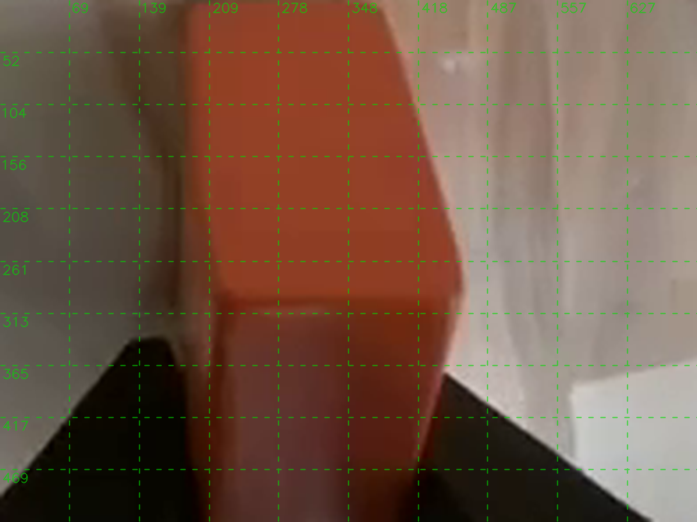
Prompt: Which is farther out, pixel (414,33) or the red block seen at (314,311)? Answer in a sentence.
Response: Pixel (414,33), it's more distant.

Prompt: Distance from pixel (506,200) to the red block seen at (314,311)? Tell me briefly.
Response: 46 millimeters or so.

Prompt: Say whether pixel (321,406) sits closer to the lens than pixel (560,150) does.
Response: Yes

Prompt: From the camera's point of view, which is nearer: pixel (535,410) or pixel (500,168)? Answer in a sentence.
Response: Pixel (500,168) sits closer.

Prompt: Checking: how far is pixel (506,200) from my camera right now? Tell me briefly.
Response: Roughly 109 millimeters from the viewpoint.

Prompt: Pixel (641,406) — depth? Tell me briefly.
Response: Depth: 139 millimeters.

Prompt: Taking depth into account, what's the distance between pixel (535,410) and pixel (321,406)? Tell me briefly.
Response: Close to 67 millimeters.

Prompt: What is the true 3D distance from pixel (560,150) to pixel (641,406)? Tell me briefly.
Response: Estimated: 45 millimeters.

